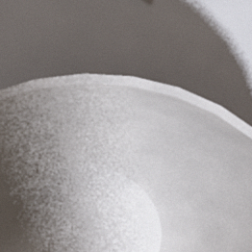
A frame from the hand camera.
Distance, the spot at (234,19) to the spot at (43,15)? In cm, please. 7.6 cm
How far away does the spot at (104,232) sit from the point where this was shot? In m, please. 0.246 m
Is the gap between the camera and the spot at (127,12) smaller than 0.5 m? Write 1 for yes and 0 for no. 1
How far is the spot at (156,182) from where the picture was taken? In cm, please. 24.1 cm
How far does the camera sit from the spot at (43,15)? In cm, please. 22.2 cm
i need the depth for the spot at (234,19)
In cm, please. 23.0 cm
